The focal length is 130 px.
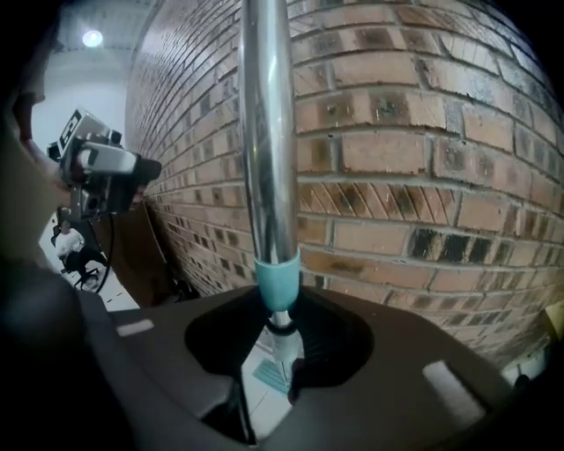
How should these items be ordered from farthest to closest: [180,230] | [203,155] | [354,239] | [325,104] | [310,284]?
[180,230] > [203,155] > [310,284] > [354,239] > [325,104]

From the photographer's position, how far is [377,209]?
16.4 centimetres

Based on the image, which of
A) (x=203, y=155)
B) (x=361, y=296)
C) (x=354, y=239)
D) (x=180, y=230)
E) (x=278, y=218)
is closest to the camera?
(x=278, y=218)

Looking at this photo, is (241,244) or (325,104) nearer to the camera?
(325,104)

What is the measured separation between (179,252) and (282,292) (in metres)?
1.041

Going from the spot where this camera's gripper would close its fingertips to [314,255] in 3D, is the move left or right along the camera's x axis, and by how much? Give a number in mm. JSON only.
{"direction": "right", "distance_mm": 67}

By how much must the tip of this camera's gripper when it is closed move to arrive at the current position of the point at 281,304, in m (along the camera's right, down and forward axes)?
(0.006, 0.005, -0.022)

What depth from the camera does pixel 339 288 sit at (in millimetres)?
242

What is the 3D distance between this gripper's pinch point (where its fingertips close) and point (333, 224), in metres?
0.142

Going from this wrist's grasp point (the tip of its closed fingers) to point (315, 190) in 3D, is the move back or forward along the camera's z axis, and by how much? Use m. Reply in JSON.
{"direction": "forward", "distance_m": 0.096}

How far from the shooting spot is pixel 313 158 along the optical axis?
18.5 cm

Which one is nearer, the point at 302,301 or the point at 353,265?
the point at 302,301

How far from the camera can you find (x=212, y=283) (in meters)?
0.620

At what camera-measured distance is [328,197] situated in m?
0.195

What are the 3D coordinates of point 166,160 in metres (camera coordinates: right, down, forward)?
(-0.529, -0.275, 0.459)

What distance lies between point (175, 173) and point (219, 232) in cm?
32.8

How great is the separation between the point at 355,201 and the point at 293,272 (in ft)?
0.497

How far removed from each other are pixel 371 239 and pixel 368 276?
2.95 inches

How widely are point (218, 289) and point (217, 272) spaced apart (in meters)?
0.159

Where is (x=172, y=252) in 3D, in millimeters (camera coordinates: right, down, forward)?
(-982, 277, 971)

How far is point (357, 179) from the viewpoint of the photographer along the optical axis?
16.5 cm

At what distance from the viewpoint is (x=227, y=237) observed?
0.372 metres

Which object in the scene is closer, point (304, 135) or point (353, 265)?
point (304, 135)

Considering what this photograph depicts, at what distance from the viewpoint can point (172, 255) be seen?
1.023m

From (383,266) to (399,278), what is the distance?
41mm

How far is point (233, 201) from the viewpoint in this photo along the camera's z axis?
0.304 m

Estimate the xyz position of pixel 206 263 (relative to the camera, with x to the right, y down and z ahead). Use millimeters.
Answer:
(-353, 198, 554)
